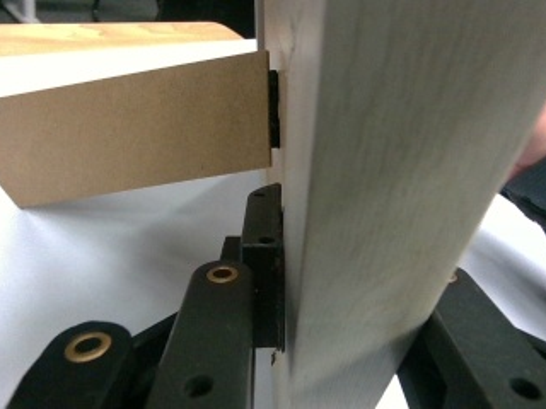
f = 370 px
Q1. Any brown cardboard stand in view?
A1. yep

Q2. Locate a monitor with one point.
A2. no monitor visible

